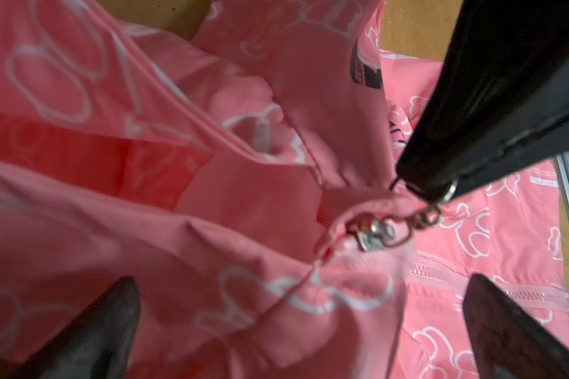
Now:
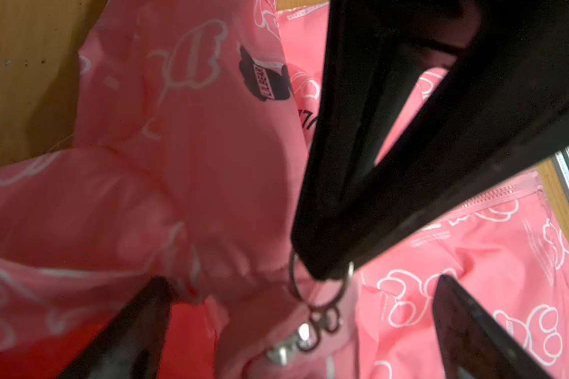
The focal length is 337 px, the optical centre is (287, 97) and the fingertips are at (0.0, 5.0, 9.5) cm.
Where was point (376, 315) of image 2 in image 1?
[413, 364]
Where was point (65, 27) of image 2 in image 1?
out of view
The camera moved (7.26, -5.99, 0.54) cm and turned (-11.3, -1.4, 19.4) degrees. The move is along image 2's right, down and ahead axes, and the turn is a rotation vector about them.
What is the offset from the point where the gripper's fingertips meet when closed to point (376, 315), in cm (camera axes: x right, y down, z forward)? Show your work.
Match in image 1: (413, 364)
Lens distortion: small
Without the rotation = (413, 364) rotated by (11.3, 1.4, -19.4) degrees = (471, 223)
Shift in x = 471 - 376 = 95 px
Pixels from centre = 471 - 287 = 184 px
Depth = (focal length × move right - pixels from centre × move ahead) / shift = (337 × 7.26 - 184 × 0.54) / 95 = (2446.62 - 99.36) / 95 = 2347.26 / 95 = 24.7 cm
Right of the camera ≈ 6.5 cm
Down from the camera ≈ 15.0 cm
Offset = (right, down, depth) - fingertips = (6.5, 15.0, 24.7) - (0.0, 5.0, 9.5) = (6.5, 10.0, 15.2) cm
Between the fingers? no
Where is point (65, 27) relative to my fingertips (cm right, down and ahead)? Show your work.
Match in image 1: out of view, so can't triangulate
Estimated depth ≈ 26.4 cm
Right of the camera ≈ -17.5 cm
Down from the camera ≈ -5.2 cm
Offset = (right, down, depth) - fingertips = (-17.5, -5.2, 26.4) - (0.0, 5.0, 9.5) = (-17.5, -10.2, 16.9) cm
Between the fingers? no
